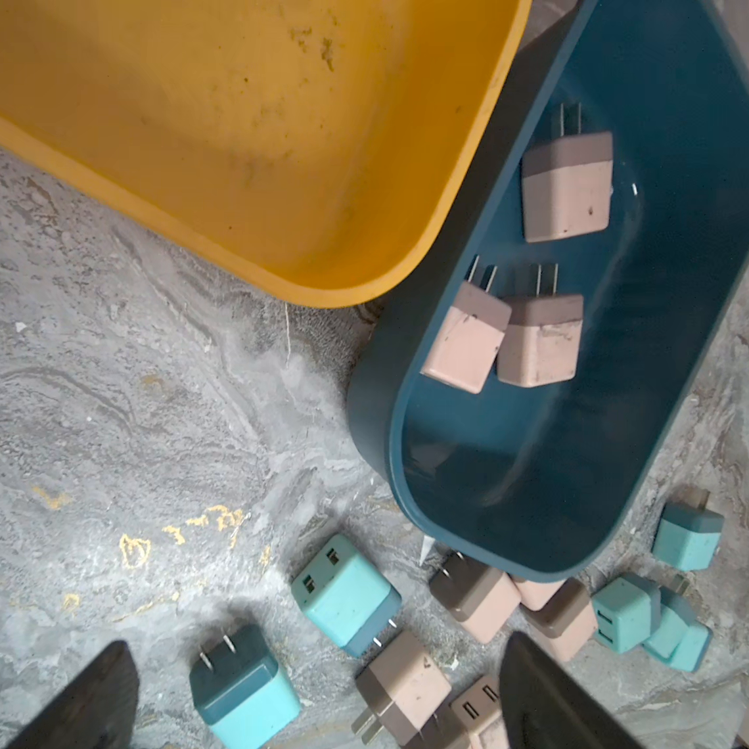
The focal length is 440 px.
Which side, left or right, should the arm veer to avoid clipping the teal plug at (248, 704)?
Answer:
right
If the camera had to dodge the teal plug, which way should it dodge, left or right?
Answer:
right
Would the blue tray at (515, 469) be cut away before the middle if you cropped the photo bit by bit from its left side?
Answer:
no
